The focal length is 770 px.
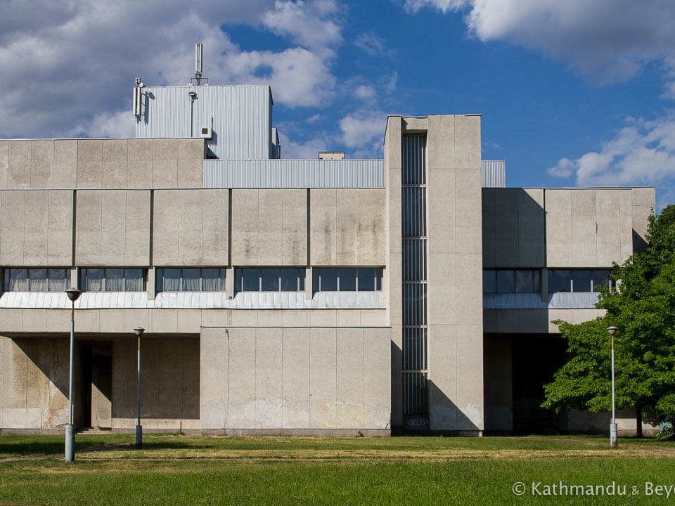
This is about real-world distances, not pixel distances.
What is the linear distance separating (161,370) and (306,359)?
11715 millimetres

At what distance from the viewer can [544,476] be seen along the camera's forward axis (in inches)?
733

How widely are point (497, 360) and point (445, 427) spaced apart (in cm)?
842

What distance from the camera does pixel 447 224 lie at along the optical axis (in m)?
44.6

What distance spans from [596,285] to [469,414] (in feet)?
39.2

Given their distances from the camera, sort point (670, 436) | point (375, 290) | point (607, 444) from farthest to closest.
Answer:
point (375, 290) → point (670, 436) → point (607, 444)

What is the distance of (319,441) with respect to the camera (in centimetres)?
3502

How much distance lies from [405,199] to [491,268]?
7464 mm

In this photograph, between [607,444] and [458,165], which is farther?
[458,165]

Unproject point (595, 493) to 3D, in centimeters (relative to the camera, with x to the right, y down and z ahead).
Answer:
(547, 510, 1631)

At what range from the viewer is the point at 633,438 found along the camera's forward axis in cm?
4153

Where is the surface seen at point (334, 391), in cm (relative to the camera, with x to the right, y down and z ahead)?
(-17, 751, 4144)

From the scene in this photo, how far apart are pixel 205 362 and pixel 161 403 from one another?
8223 mm

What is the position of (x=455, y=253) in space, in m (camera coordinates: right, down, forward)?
(6.81, 0.02, 44.42)

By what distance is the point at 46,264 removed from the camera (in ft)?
154

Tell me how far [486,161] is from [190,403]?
24.5 metres

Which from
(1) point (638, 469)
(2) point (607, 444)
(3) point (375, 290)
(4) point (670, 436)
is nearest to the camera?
(1) point (638, 469)

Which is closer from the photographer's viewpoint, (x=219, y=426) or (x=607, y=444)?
(x=607, y=444)

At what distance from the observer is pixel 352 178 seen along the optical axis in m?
48.3

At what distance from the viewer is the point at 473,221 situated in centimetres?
4457

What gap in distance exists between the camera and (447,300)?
44.1 meters

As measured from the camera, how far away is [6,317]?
45.8 m

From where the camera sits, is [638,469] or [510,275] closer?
[638,469]
